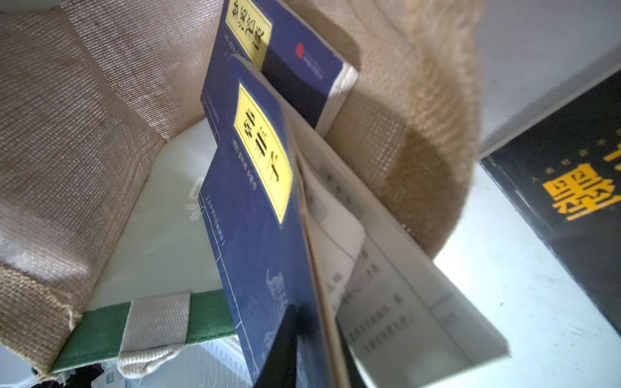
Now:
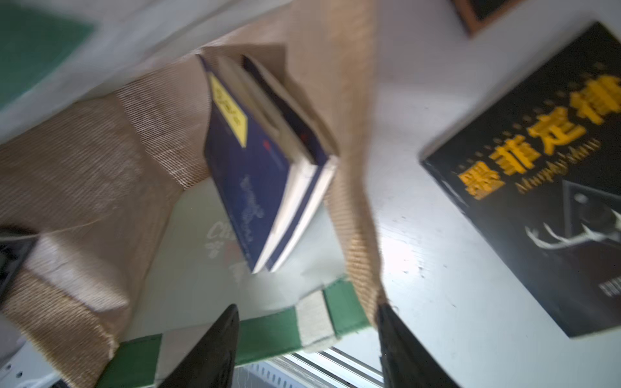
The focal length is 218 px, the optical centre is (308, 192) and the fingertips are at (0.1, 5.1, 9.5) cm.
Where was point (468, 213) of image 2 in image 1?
[550, 239]
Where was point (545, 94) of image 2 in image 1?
out of view
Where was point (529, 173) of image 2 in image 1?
out of view
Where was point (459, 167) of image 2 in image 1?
[546, 171]
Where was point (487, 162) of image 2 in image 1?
[598, 167]
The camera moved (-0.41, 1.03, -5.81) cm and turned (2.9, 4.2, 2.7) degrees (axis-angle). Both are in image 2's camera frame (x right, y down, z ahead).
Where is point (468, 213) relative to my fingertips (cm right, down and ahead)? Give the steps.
In image 1: (550, 239)
Lens distortion: small
Without the rotation = (550, 239) rotated by (-2.9, -4.2, -2.7) degrees = (521, 236)
Disparity in x = 521 - 468 = 53 px
Pixels from centre = 521 - 308 = 213 px
Depth = (focal length * move right - pixels from centre * move ahead) / disparity = (218 * (-0.41) - 213 * (-5.81)) / 53 = (-89.38 - (-1237.53)) / 53 = 1148.15 / 53 = 21.7 cm
Right of the camera = (x - centre x) * depth / focal length = (468 - 308) * 21.7 / 218 = 15.9 cm
Down from the camera = (y - centre y) * depth / focal length = (213 - 192) * 21.7 / 218 = 2.1 cm
Offset = (right, down, depth) - fingertips = (15.9, 2.1, 21.7) - (0.1, 5.1, 9.5) = (15.8, -3.0, 12.2) cm
Would the fingertips close on that exact spot? no
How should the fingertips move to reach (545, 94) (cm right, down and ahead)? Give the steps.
In image 1: out of view, so can't triangulate
Depth: about 17.6 cm
Right of the camera: about 19.2 cm
Down from the camera: about -7.4 cm
Offset = (right, down, depth) - fingertips = (19.2, -7.4, 17.6) - (0.1, 5.1, 9.5) = (19.1, -12.5, 8.1) cm
Would the fingertips close on that exact spot? no
